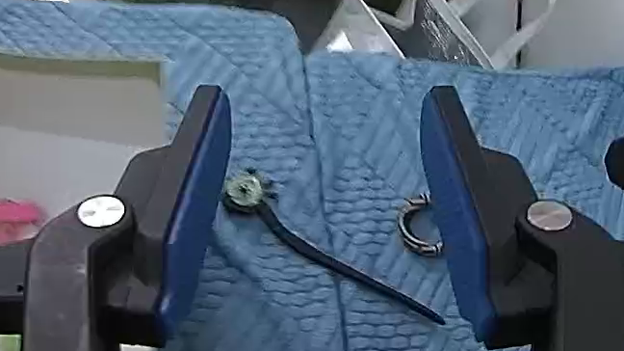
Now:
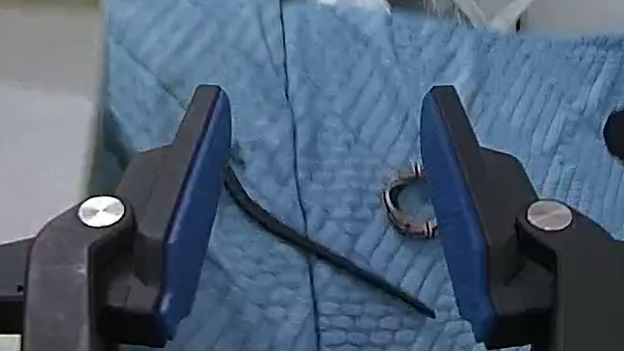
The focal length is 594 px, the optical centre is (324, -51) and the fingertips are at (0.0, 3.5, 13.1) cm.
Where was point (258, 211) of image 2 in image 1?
[290, 237]
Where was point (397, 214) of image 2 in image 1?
[409, 236]
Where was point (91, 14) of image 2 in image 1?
[142, 80]
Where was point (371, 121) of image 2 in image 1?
[385, 157]
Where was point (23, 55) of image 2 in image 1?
[84, 114]
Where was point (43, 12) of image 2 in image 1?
[98, 77]
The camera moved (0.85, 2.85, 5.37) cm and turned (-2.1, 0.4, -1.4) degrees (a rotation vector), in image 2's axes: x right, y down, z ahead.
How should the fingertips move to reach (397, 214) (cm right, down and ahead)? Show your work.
Match in image 1: (409, 236)
Lens distortion: too large to triangulate
Estimated depth ≈ 32.5 cm
Right of the camera ≈ 4.3 cm
Down from the camera ≈ 15.7 cm
Offset = (right, down, depth) - fingertips = (4.3, 15.7, 32.5) - (0.0, 3.5, 13.1) = (4.3, 12.2, 19.4) cm
Between the fingers? no
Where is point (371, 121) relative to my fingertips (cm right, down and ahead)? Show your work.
Match in image 1: (385, 157)
Lens distortion: too large to triangulate
Estimated depth ≈ 37.9 cm
Right of the camera ≈ 3.1 cm
Down from the camera ≈ 11.3 cm
Offset = (right, down, depth) - fingertips = (3.1, 11.3, 37.9) - (0.0, 3.5, 13.1) = (3.1, 7.8, 24.8) cm
Between the fingers? no
